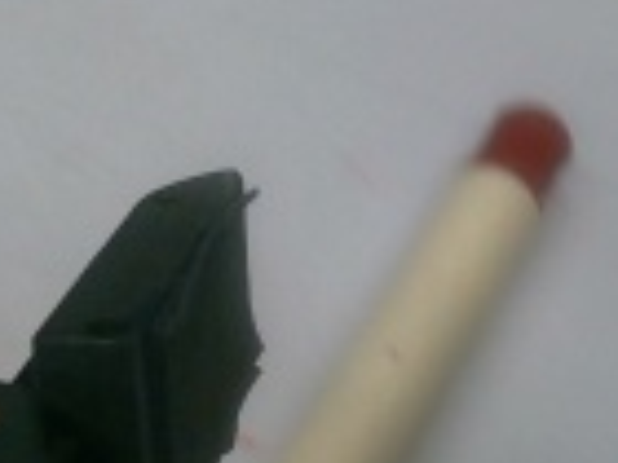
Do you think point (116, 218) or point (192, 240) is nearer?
point (192, 240)

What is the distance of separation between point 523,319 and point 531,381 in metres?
0.02

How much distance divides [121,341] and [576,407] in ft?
0.50

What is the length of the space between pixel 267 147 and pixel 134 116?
3.7cm

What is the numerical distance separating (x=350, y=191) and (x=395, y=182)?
12 millimetres

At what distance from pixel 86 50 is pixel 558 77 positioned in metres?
0.14

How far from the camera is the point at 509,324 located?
0.718 ft

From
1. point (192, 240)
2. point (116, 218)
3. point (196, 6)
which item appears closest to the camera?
point (192, 240)

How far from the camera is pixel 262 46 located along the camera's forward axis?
0.28 meters

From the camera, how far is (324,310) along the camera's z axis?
22.1 cm

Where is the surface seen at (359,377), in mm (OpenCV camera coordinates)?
(12, 32, 209)

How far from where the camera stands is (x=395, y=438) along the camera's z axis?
19.9 cm

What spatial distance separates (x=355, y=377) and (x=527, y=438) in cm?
3.9

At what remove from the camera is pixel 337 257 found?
0.758ft

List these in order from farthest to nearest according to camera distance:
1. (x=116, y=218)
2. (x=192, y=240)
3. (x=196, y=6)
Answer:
(x=196, y=6), (x=116, y=218), (x=192, y=240)

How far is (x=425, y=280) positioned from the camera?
225 millimetres

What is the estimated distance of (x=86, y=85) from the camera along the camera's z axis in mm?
268

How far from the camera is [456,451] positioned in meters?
0.20

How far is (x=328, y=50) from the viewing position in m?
0.28

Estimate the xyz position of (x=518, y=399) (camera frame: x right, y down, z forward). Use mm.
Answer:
(46, 37, 206)

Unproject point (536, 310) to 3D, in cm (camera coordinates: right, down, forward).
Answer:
(5.4, 1.9, 22.1)

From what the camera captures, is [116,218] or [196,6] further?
[196,6]
